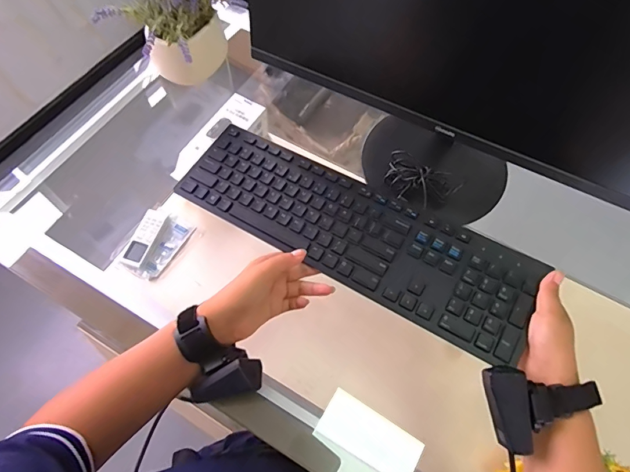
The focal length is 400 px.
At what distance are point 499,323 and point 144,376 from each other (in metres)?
0.347

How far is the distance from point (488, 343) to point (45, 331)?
62.79 inches

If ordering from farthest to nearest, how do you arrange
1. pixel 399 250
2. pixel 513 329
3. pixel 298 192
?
pixel 298 192, pixel 399 250, pixel 513 329

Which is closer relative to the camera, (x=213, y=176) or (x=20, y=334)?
(x=213, y=176)

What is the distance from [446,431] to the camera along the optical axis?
72.1 centimetres

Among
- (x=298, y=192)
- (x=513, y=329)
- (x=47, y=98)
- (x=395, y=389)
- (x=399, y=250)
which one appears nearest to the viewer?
(x=513, y=329)

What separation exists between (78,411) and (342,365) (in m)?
0.462

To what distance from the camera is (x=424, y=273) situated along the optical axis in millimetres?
433

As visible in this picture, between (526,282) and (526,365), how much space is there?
0.276 ft

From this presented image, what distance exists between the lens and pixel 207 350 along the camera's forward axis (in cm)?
38.4

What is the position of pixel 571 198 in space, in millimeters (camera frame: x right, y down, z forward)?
(537, -79, 836)

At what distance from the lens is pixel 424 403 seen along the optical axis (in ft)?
2.441

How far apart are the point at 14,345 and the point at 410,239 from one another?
1.595m

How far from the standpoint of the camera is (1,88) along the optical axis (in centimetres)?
179.6

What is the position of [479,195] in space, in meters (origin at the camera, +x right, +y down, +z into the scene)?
(0.219, -0.054, 0.533)

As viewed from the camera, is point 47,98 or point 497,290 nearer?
point 497,290

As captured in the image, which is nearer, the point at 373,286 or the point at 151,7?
the point at 373,286

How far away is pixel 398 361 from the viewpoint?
2.499ft

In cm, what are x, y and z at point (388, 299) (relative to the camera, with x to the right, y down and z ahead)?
(7.8, 6.7, 42.6)

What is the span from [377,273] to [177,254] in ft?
1.700

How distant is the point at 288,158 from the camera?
1.723 feet

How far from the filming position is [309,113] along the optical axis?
159.6 cm

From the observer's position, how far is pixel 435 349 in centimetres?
74.9
